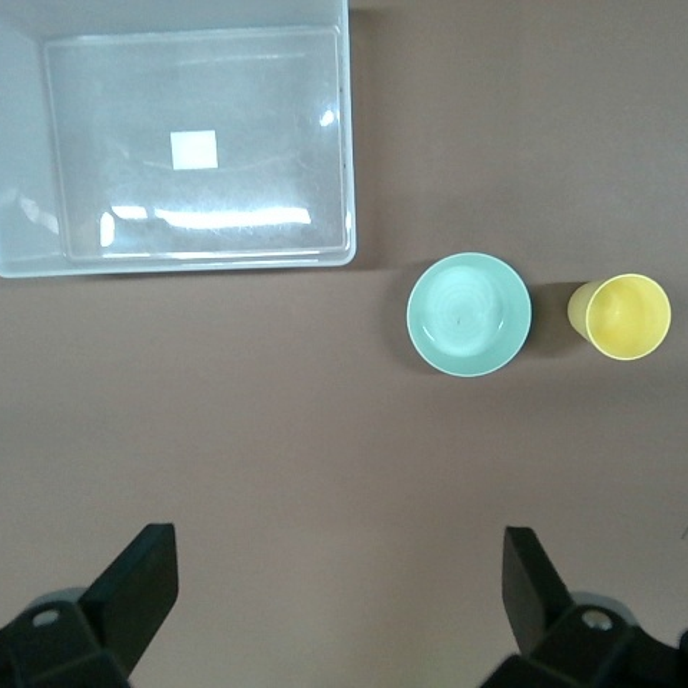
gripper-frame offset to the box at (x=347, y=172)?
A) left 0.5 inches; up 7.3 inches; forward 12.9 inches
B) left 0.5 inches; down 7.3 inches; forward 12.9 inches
A
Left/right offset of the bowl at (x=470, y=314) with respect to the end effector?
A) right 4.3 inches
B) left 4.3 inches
A
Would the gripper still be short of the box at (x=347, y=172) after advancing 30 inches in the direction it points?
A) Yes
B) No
B
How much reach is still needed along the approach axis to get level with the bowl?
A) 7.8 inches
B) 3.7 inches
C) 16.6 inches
C
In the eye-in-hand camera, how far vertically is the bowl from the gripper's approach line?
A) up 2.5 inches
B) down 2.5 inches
A
